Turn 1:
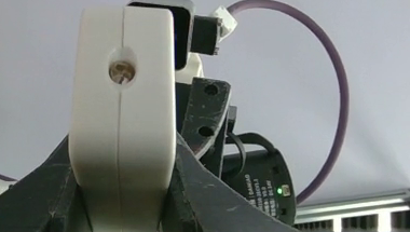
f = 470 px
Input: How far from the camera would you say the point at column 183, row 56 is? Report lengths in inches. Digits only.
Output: 11.5
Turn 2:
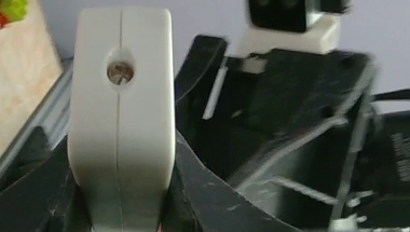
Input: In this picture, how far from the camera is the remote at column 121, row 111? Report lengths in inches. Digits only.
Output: 3.7
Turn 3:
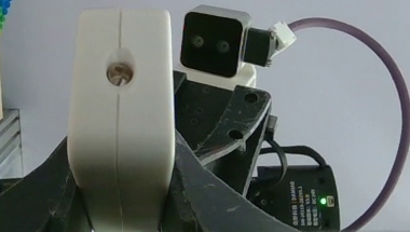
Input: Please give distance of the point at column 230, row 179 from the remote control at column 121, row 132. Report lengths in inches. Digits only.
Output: 7.4
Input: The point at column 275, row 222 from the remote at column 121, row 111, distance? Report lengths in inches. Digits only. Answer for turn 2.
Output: 1.4
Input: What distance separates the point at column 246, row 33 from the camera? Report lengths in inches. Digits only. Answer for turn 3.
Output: 12.4
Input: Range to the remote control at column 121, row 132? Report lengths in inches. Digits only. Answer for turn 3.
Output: 3.6
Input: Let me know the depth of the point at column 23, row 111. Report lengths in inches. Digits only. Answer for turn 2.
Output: 25.6
